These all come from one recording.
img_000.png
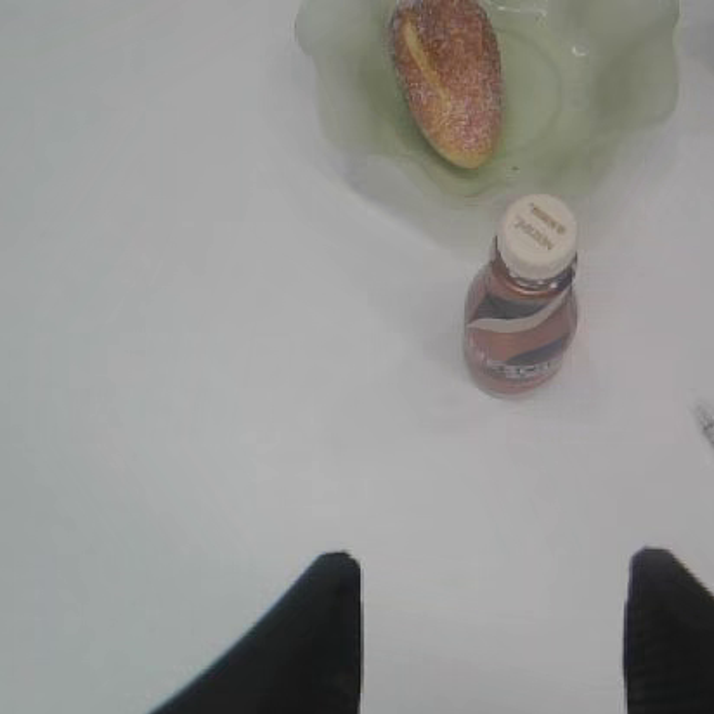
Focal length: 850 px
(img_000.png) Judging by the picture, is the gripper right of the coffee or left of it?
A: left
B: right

A

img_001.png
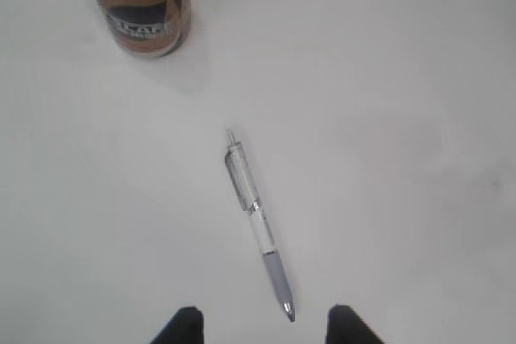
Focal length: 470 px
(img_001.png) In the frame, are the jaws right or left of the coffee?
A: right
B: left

A

